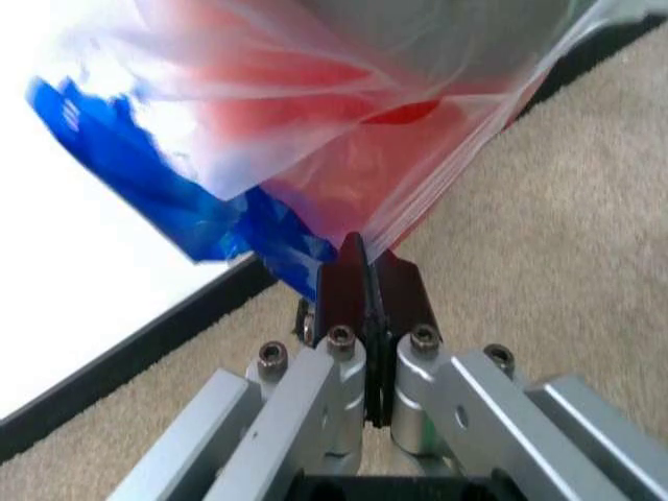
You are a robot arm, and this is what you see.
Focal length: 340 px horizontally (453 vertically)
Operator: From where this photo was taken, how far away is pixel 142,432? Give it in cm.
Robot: ~42.7 cm
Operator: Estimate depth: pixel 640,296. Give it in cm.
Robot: ~32.8 cm
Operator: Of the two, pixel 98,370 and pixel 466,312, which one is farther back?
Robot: Pixel 98,370
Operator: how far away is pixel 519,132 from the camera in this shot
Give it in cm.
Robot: ~52.3 cm
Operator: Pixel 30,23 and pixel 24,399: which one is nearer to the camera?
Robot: Pixel 30,23
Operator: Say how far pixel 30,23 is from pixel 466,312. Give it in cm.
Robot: ~47.4 cm
